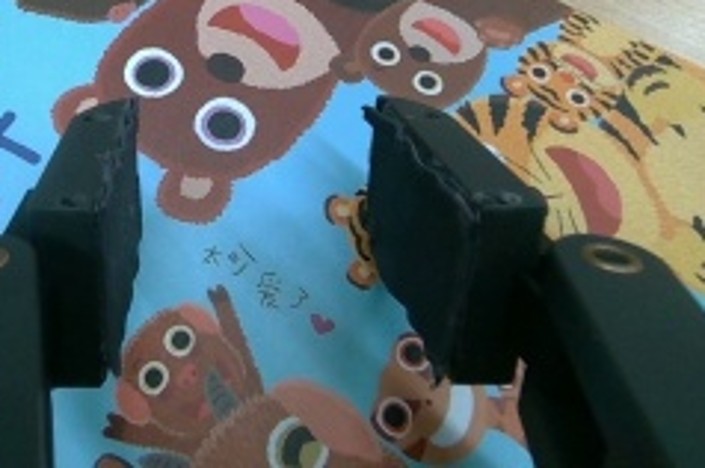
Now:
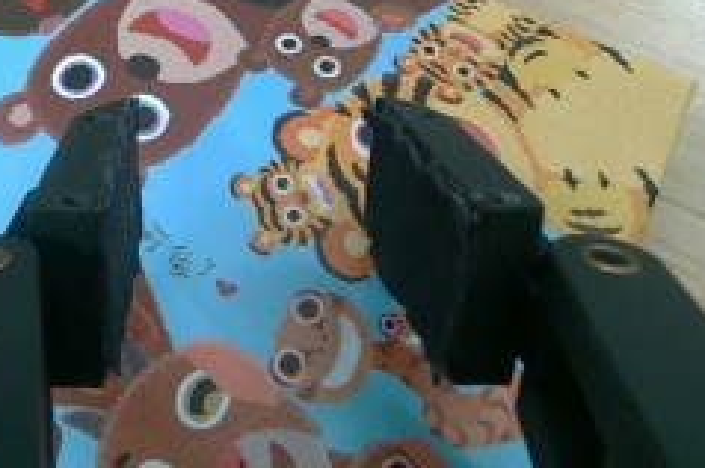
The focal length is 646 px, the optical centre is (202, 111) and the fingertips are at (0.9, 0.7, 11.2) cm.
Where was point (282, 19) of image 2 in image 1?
[378, 25]
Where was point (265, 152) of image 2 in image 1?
[362, 173]
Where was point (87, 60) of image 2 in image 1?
[162, 55]
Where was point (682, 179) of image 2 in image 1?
out of view
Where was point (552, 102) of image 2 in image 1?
[677, 140]
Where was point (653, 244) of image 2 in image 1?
out of view
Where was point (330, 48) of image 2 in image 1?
[430, 62]
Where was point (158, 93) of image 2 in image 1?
[242, 98]
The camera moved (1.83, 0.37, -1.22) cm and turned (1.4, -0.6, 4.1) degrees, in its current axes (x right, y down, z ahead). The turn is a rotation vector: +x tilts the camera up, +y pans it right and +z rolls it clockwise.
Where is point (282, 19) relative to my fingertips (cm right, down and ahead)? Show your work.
Match in image 1: (378, 25)
Lens distortion: small
With the camera's turn undone = (378, 25) rotated by (-1.4, 0.6, -4.1) degrees = (379, 28)
Shift in x = 379 - 282 = 97 px
Pixels from centre = 379 - 202 = 177 px
Depth = (focal length * move right - pixels from centre * move ahead) / shift = (646 * 1.83 - 177 * (-1.22)) / 97 = (1182.18 - (-215.94)) / 97 = 1398.12 / 97 = 14.4 cm
Right of the camera = (x - centre x) * depth / focal length = (282 - 202) * 14.4 / 646 = 1.8 cm
Down from the camera = (y - centre y) * depth / focal length = (19 - 111) * 14.4 / 646 = -2.1 cm
Offset = (right, down, depth) - fingertips = (1.8, -2.1, 14.4) - (0.9, 0.7, 11.2) = (0.9, -2.8, 3.2) cm
If I closed now, would that point be between the fingertips? no
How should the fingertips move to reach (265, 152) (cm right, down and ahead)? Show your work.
Match in image 1: (362, 173)
Lens distortion: small
With the camera's turn undone = (362, 173) rotated by (-1.4, 0.6, -4.1) degrees = (374, 177)
Shift in x = 374 - 265 = 109 px
Pixels from centre = 374 - 202 = 172 px
Depth = (focal length * move right - pixels from centre * move ahead) / shift = (646 * 1.83 - 172 * (-1.22)) / 109 = (1182.18 - (-209.84)) / 109 = 1392.02 / 109 = 12.8 cm
Right of the camera = (x - centre x) * depth / focal length = (265 - 202) * 12.8 / 646 = 1.2 cm
Down from the camera = (y - centre y) * depth / focal length = (152 - 111) * 12.8 / 646 = 0.8 cm
Offset = (right, down, depth) - fingertips = (1.2, 0.8, 12.8) - (0.9, 0.7, 11.2) = (0.3, 0.1, 1.6) cm
If I closed now, would that point be between the fingertips? maybe
